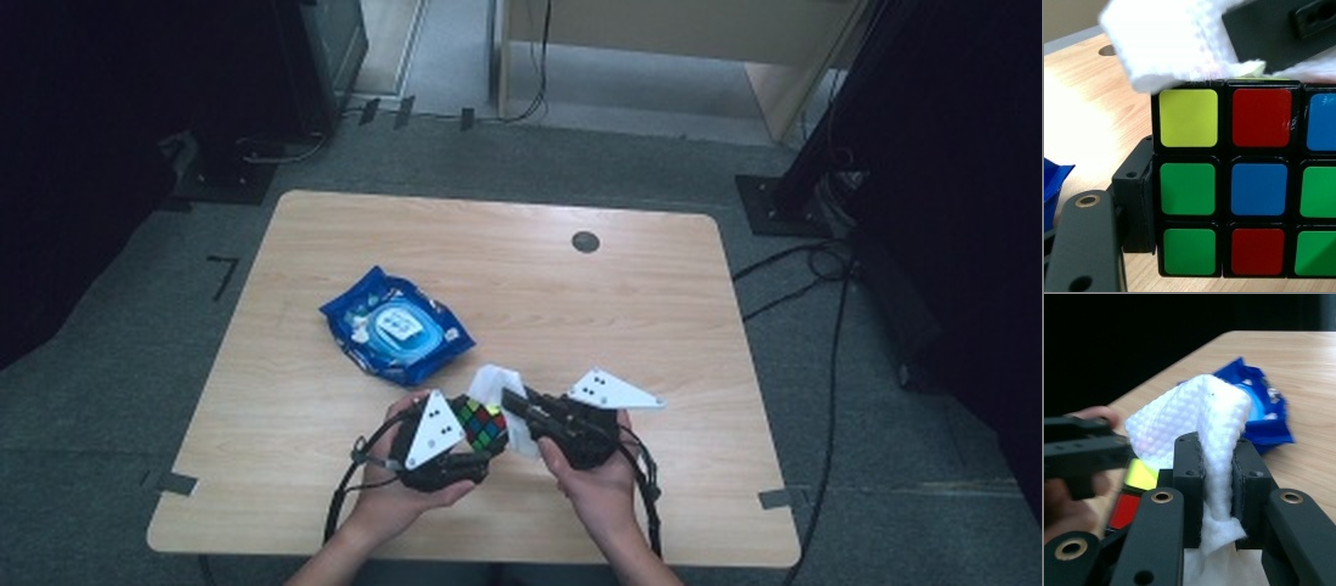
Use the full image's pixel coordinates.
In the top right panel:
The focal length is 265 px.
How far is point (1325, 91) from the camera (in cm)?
7.1
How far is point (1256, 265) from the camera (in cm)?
8.2
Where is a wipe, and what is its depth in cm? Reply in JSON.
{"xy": [1170, 41], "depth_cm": 8.7}
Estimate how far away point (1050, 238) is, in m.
0.07
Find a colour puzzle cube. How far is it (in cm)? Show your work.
Pixel: (1261, 179)
Endpoints: (1262, 80), (1262, 277)
Size in the image = 277 - 80 = 197 px
Physical size ≈ 6.0 cm
Distance = focal length * physical size / size in the image = 265 * 6.0 / 197 = 8.1 cm
